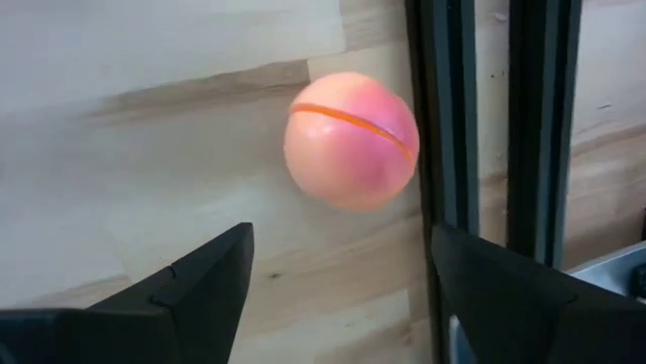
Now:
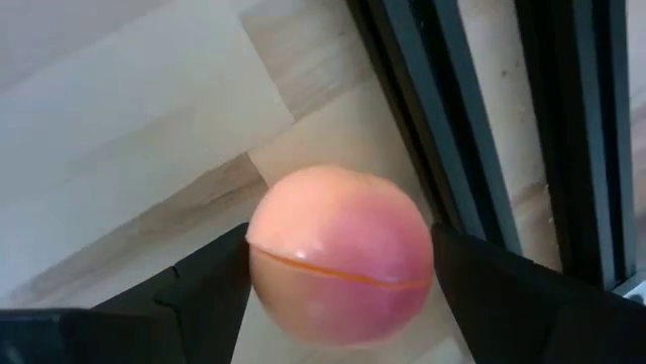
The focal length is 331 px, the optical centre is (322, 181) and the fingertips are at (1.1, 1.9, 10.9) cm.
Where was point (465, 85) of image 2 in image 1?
[467, 70]
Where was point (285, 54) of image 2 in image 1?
[353, 2]
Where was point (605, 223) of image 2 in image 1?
[542, 222]
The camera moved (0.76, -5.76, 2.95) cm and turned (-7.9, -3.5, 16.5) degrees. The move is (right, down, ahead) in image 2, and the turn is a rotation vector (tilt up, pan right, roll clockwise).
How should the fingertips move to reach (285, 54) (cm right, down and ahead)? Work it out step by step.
In image 1: (353, 2)
Lens distortion: small
Without the rotation = (353, 2) rotated by (7.9, 3.5, -16.5) degrees = (313, -67)
Shift in y = -67 - 54 = -121 px
Pixels from centre = -67 - 181 = -248 px
Depth = (focal length × move down - pixels from centre × move ahead) / shift = (331 × (-5.76) - (-248) × 2.95) / (-121) = (-1906.56 - (-731.6)) / (-121) = -1174.96 / (-121) = 9.7 cm
Right of the camera = (x - centre x) × depth / focal length = (285 - 322) × 9.7 / 331 = -1.1 cm
Down from the camera = (y - centre y) × depth / focal length = (54 - 181) × 9.7 / 331 = -3.7 cm
Offset = (right, down, depth) - fingertips = (-1.1, -3.7, 9.7) - (1.1, 1.9, 10.9) = (-2.2, -5.6, -1.2) cm
Between the fingers? no
